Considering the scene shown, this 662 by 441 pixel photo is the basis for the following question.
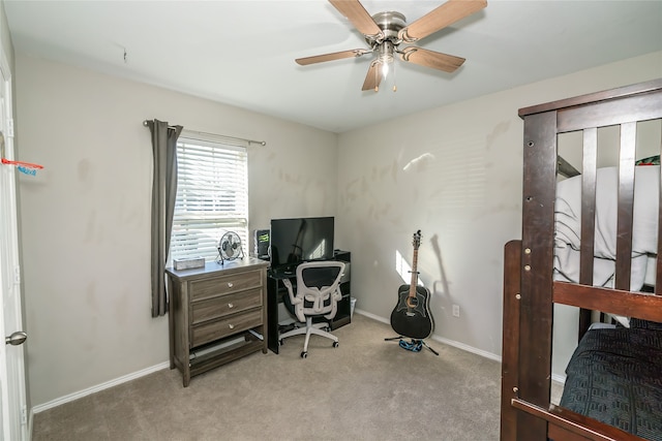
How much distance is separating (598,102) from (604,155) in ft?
5.72

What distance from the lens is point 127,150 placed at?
238 centimetres

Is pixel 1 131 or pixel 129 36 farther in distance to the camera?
pixel 129 36

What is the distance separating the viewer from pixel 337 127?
12.5 feet

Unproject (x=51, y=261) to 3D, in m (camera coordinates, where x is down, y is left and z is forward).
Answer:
(0.30, 2.00, 2.09)

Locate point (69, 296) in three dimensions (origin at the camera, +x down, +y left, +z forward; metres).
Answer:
(0.57, 1.94, 2.16)

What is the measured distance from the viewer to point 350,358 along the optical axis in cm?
273

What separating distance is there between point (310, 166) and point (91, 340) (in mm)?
2742

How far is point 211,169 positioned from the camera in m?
2.90

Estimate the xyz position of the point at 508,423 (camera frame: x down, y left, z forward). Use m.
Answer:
(0.76, -0.66, 1.08)

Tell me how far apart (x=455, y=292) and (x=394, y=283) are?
732 mm

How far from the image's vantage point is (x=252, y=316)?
108 inches

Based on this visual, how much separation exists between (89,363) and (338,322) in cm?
229

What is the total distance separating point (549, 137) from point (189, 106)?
9.19ft

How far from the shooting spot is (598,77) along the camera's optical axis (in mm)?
2170

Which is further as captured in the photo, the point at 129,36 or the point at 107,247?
the point at 107,247

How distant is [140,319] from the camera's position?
2482 mm

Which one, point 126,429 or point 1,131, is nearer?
point 1,131

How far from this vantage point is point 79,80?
2.15 metres

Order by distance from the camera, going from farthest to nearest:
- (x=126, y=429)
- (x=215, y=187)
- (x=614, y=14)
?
(x=215, y=187), (x=126, y=429), (x=614, y=14)

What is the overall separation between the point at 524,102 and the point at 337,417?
2.89 meters

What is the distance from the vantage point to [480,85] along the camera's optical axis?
2477 mm

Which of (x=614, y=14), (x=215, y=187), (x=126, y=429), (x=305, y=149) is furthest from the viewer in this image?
(x=305, y=149)
